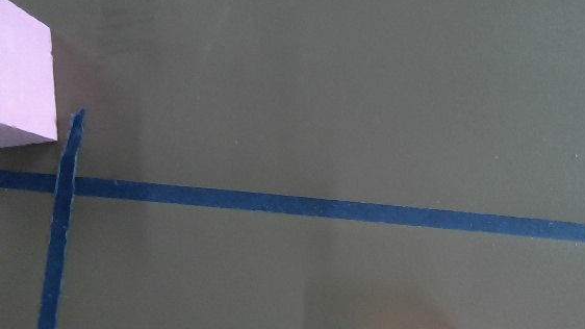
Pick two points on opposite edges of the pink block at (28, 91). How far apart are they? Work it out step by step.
Actual size ≈ 6.3 cm
Opposite edges: (28, 15), (28, 143)
Size in pixels = 143 − 15 = 128 px
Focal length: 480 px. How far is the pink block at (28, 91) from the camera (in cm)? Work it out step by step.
Distance = focal length × actual size ÷ size in pixels = 480 × 6.3 ÷ 128 = 23.6 cm
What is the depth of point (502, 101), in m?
0.258
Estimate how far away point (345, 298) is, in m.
0.251
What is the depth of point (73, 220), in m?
0.249
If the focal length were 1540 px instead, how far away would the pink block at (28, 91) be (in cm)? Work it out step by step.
Distance = focal length × actual size ÷ size in pixels = 1540 × 6.3 ÷ 128 = 75.8 cm
